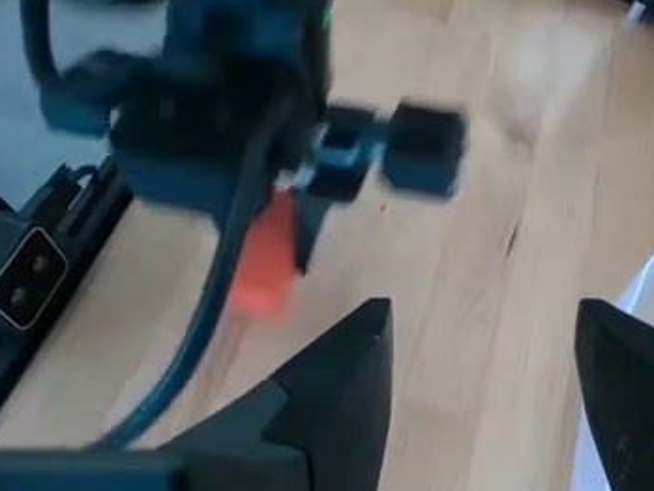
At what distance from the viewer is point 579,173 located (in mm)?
425

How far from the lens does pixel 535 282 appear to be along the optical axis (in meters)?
0.381

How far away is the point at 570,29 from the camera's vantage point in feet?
1.637

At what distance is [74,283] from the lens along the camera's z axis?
0.369 metres

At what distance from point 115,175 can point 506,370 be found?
268mm

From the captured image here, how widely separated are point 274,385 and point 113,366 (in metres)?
0.295

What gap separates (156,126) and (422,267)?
0.211 meters

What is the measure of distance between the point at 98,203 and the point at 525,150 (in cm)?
28.8

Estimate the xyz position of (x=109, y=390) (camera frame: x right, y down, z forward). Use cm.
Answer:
(-11.2, 7.6, 34.1)

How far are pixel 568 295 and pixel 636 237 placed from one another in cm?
7.6

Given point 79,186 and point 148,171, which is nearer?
point 148,171

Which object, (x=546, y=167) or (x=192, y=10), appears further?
(x=546, y=167)

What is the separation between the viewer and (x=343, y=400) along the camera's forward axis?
7.3 cm

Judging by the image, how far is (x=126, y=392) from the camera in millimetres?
340

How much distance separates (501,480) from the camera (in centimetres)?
32.2

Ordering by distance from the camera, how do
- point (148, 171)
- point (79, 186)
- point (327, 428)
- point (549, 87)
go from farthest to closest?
point (549, 87) → point (79, 186) → point (148, 171) → point (327, 428)

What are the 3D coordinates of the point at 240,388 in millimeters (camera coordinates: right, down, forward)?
(-45, 78, 342)

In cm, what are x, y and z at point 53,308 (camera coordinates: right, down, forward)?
(-14.5, 3.4, 35.5)

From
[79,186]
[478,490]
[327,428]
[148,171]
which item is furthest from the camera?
[79,186]

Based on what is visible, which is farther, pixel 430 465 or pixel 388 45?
pixel 388 45

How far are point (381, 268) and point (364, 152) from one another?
5.09 inches

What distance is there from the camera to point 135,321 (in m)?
0.360

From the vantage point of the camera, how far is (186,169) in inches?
8.26
